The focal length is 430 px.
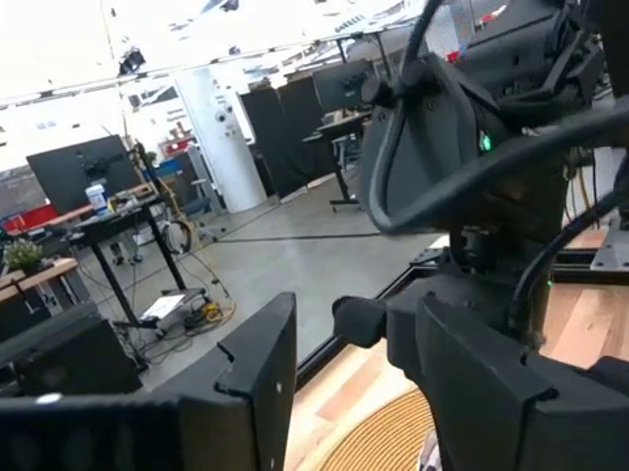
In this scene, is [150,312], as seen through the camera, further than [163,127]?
No

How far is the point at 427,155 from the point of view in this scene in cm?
17.2

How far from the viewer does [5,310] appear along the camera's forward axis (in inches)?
93.26

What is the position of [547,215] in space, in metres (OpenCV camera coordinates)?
(0.115, -0.010, 0.207)

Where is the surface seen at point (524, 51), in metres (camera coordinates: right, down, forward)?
(0.118, -0.104, 0.235)

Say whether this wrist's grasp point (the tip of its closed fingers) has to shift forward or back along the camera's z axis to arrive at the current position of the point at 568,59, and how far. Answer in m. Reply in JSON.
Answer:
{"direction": "forward", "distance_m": 0.107}

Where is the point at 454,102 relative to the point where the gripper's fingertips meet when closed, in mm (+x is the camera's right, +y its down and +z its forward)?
(44, -74, 62)

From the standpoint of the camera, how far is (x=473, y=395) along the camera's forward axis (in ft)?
0.24

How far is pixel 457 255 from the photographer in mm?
231

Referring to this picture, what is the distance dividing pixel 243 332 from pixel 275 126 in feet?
15.45

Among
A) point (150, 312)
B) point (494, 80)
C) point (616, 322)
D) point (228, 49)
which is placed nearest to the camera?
point (494, 80)

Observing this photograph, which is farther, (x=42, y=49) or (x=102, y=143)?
(x=42, y=49)

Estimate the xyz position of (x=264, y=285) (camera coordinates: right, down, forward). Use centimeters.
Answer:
(-37.7, 37.9, 319.1)

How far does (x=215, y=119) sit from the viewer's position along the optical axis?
5.28m

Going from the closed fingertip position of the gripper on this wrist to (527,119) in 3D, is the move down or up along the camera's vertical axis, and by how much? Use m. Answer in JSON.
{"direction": "up", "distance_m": 0.078}

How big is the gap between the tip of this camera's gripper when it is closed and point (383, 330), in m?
0.18

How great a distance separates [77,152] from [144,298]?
1.32m

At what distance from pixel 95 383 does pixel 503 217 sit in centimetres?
260.3

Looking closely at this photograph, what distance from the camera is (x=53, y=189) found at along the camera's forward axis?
2630 millimetres

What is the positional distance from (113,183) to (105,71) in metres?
2.59

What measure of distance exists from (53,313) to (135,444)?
298.5 centimetres

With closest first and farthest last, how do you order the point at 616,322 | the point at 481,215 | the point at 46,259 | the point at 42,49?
the point at 481,215
the point at 616,322
the point at 46,259
the point at 42,49

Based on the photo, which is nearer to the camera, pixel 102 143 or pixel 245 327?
pixel 245 327

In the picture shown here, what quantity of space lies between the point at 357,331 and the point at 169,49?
5551 millimetres

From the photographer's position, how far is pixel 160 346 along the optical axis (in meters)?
2.85

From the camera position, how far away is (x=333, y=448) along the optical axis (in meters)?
0.47

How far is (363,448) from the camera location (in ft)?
1.47
